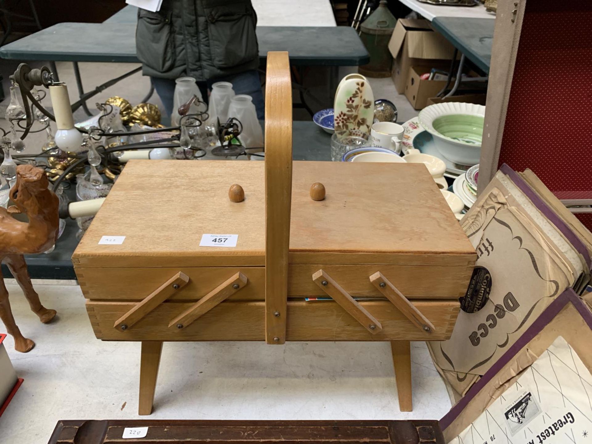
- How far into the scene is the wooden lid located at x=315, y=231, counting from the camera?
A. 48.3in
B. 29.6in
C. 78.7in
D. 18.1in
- B. 29.6in
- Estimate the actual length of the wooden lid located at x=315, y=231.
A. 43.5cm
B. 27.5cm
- A. 43.5cm
